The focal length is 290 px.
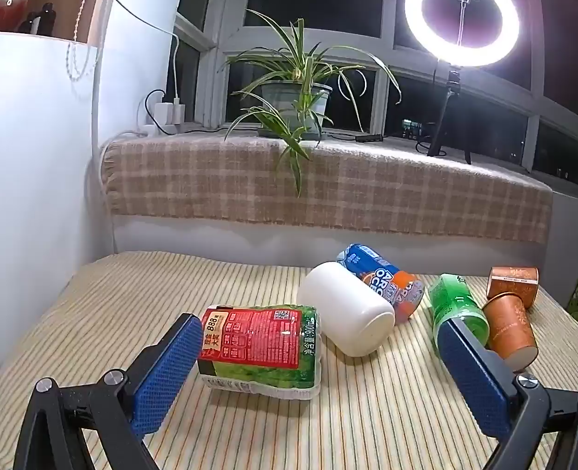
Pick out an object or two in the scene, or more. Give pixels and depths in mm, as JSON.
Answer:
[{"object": "table", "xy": [363, 431], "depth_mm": 197}, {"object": "white cup", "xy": [347, 311], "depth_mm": 268}, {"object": "red-label bottle", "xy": [261, 346], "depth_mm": 202}]

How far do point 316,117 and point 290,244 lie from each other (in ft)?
0.717

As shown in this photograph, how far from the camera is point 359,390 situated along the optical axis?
0.242m

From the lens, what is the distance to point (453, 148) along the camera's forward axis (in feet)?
3.725

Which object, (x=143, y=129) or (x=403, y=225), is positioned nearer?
(x=403, y=225)

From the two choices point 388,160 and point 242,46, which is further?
point 242,46

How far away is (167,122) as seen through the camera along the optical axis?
1.995 ft

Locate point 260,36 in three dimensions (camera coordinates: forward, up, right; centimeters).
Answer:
(97.1, 81.3, -13.8)

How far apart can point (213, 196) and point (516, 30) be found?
70.9 centimetres

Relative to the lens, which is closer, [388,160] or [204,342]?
[204,342]

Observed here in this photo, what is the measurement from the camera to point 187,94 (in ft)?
3.273

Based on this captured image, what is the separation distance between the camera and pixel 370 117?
3.688 ft

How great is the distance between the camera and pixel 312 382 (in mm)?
195

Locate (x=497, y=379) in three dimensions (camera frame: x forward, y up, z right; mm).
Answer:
(56, -41, 57)

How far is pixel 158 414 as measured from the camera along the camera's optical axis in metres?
0.067

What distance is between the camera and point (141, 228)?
1.618ft

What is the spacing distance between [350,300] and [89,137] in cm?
53.0

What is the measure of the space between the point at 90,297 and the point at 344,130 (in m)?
1.124
